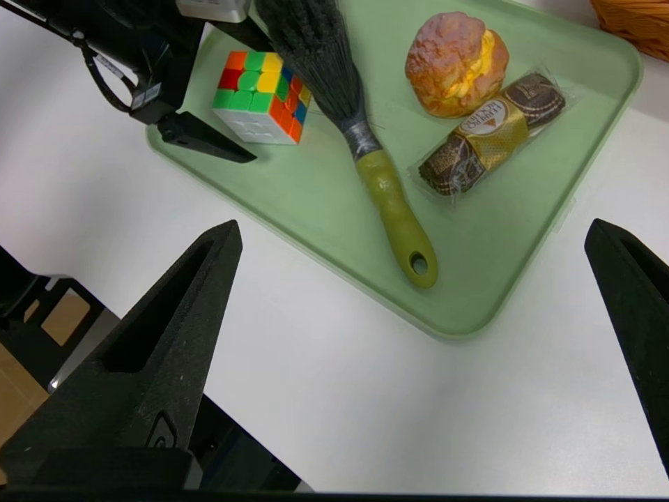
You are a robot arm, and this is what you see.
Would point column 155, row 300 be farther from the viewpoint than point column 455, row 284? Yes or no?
no
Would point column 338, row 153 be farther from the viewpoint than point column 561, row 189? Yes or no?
yes
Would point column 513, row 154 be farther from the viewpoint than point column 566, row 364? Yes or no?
yes
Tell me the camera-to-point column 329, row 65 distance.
roughly 32.1cm
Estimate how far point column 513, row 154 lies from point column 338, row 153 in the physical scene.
roughly 14.5cm
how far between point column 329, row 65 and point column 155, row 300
roughly 26.8cm
